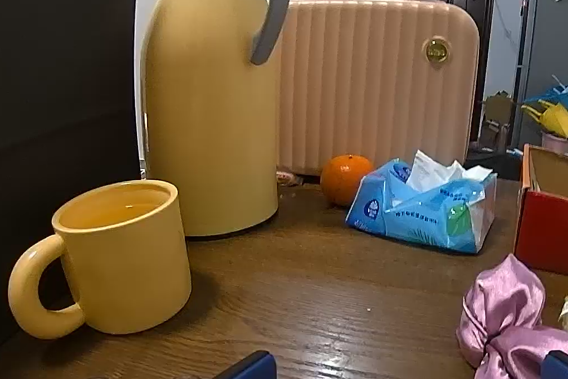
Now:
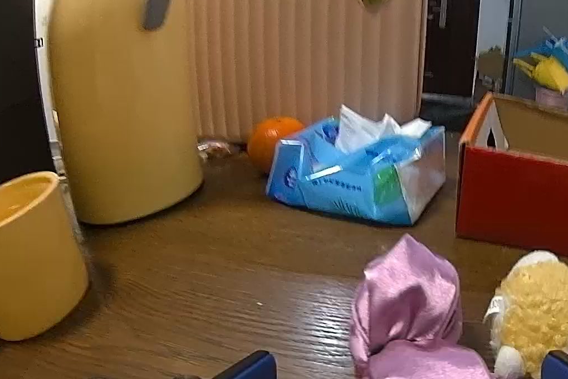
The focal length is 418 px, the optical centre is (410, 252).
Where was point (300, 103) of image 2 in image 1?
[366, 144]
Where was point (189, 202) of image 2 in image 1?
[270, 223]
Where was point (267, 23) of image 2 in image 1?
[340, 68]
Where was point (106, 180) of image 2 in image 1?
[199, 196]
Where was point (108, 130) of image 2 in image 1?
[207, 150]
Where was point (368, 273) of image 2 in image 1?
[482, 281]
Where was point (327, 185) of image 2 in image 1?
[408, 217]
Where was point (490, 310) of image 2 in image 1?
[564, 311]
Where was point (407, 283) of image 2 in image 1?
[516, 287]
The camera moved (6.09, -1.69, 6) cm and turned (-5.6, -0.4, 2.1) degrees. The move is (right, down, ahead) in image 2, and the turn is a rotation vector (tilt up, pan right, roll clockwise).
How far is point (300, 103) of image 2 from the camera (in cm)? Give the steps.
In image 1: (366, 144)
Lens distortion: too large to triangulate
Depth by eye ≈ 41.4 cm
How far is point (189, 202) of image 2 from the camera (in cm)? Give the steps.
In image 1: (270, 223)
Lens distortion: too large to triangulate
Depth by eye ≈ 33.7 cm
